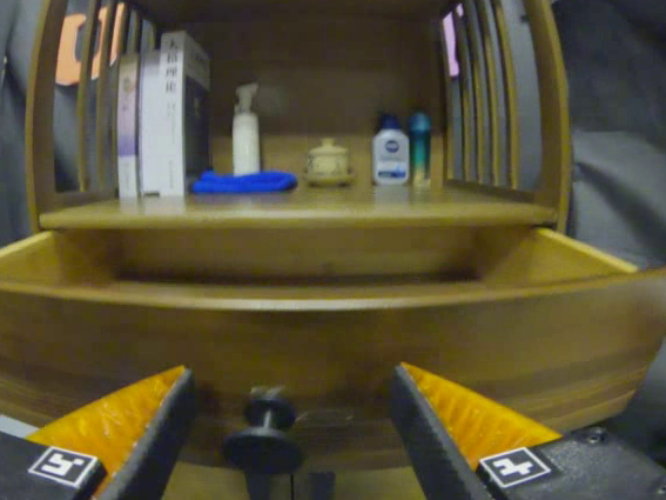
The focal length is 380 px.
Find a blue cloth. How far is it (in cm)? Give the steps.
Pixel: (270, 180)
Edge pixels: (194, 182), (296, 182)
Size in the image = 296 - 194 = 102 px
Real size ~ 14.7 cm
Distance = focal length * real size / size in the image = 380 * 14.7 / 102 = 54.8 cm
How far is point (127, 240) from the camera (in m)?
0.431
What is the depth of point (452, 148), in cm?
60.8
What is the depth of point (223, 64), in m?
0.628
